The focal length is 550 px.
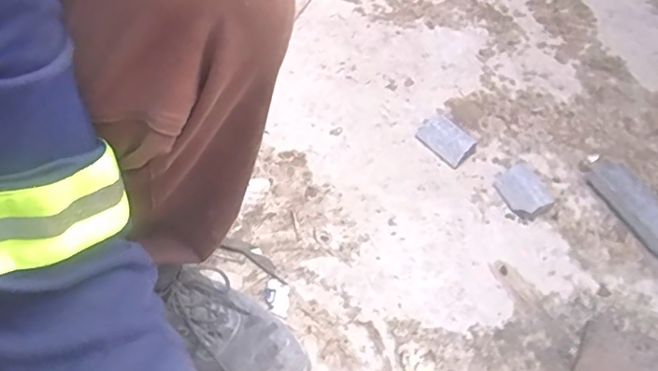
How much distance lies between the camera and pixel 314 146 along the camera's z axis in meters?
0.826

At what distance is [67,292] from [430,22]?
87.1 cm

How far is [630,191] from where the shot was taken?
2.501 feet

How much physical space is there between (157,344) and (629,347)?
551 millimetres

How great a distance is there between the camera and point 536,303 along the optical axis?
0.674m

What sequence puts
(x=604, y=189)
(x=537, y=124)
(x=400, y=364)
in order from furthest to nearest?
(x=537, y=124) → (x=604, y=189) → (x=400, y=364)

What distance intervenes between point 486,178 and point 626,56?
0.377 meters

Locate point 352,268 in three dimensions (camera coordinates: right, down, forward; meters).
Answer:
(0.029, 0.105, 0.694)

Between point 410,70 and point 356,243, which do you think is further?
point 410,70

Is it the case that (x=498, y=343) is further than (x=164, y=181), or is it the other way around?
(x=498, y=343)

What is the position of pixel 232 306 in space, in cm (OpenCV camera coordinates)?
(-10.4, 13.0, 58.0)

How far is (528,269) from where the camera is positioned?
705 millimetres

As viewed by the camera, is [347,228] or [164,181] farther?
[347,228]

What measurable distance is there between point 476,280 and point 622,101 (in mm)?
423

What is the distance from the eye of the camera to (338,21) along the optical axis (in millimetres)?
1033

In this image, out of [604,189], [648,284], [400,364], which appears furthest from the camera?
[604,189]

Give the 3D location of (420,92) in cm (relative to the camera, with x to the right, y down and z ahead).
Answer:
(14.4, -14.8, 90.9)

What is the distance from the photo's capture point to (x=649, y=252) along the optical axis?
71.6 cm

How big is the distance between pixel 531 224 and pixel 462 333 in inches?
7.61

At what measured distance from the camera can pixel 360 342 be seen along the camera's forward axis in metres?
0.630

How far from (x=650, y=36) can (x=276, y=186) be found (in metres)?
0.718

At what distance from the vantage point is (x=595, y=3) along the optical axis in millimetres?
1081

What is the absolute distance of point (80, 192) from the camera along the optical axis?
0.859 ft
